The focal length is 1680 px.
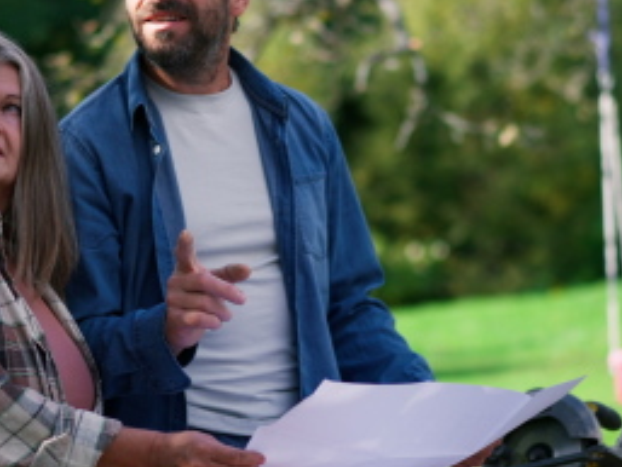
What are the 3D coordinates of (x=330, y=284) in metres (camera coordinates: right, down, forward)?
(0.03, 0.09, 3.00)

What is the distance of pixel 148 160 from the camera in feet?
8.91

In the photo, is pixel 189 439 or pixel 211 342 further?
pixel 211 342

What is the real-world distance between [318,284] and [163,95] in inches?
16.1

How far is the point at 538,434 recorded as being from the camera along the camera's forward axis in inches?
112

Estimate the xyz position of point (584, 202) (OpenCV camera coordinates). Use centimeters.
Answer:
(395, -46, 2436)

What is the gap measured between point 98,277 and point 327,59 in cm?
643

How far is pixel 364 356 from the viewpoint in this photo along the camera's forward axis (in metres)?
2.99

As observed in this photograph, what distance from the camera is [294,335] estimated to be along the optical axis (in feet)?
9.06

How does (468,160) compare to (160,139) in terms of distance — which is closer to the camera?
(160,139)

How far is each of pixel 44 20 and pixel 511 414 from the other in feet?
64.2

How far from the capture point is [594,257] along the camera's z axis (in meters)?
24.6

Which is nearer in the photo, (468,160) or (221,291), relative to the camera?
(221,291)

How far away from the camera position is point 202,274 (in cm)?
227

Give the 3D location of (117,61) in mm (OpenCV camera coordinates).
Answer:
(-1137, -1009, 9824)

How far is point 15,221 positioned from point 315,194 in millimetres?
646

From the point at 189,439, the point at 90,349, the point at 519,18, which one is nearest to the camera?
the point at 189,439

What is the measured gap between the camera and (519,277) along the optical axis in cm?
2434

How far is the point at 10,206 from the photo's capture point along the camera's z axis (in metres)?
2.43

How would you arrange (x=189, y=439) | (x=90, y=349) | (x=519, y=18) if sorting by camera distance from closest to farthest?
(x=189, y=439) < (x=90, y=349) < (x=519, y=18)

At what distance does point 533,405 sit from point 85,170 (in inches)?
31.2

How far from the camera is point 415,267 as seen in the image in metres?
24.4

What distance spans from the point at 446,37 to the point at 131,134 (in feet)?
64.4
